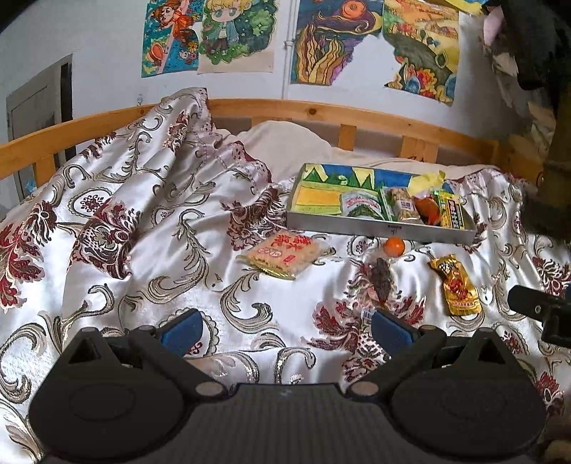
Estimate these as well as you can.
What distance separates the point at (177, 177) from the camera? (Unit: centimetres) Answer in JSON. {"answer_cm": 51.3}
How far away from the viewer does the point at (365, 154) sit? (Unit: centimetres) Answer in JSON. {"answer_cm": 73.1}
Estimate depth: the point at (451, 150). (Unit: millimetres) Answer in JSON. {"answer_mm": 664}
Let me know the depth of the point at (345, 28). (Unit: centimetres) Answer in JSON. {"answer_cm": 57.8}
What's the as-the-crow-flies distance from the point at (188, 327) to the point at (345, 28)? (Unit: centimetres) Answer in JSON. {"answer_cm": 86.5}
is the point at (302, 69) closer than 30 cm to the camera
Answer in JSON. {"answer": false}
